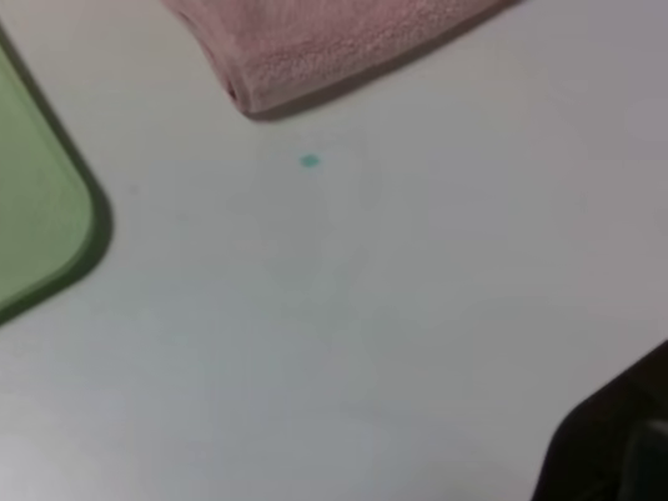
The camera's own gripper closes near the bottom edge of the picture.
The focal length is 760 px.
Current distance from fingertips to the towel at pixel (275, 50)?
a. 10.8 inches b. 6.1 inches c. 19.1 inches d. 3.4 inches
a.
